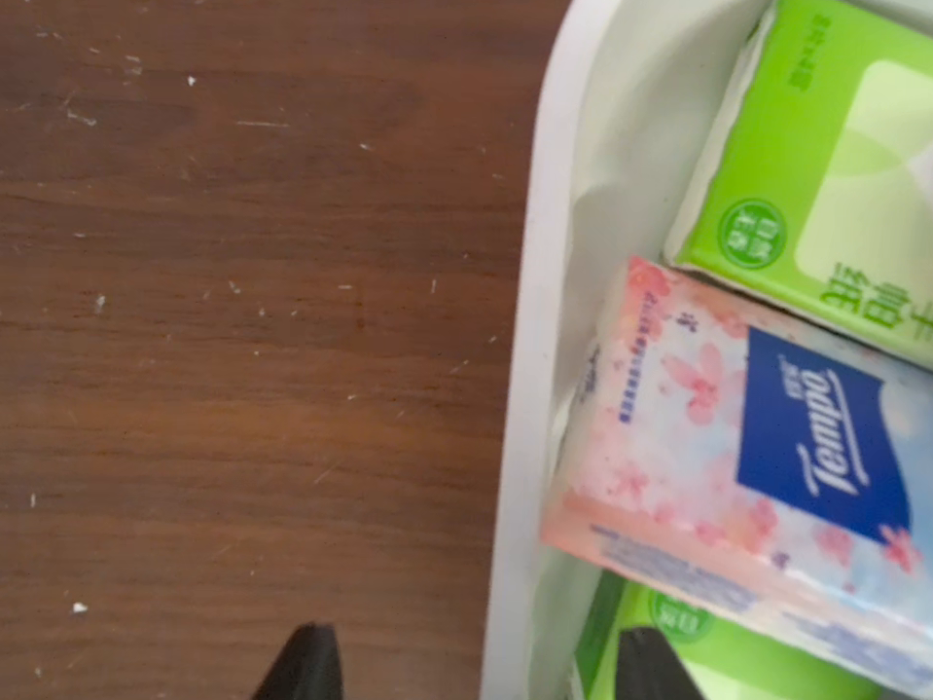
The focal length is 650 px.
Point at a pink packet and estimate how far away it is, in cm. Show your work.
Pixel: (801, 474)
Edges: (756, 629), (872, 350)
Size in pixels = √((872 − 756)² + (629 − 350)²) = 302 px
True size ≈ 5.6 cm
Distance = focal length × true size / size in pixels = 650 × 5.6 / 302 = 12.1 cm
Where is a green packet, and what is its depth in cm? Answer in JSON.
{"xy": [903, 182], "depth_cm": 13.1}
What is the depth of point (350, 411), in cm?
15.7
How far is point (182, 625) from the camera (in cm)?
15.8
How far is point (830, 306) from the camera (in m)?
0.132
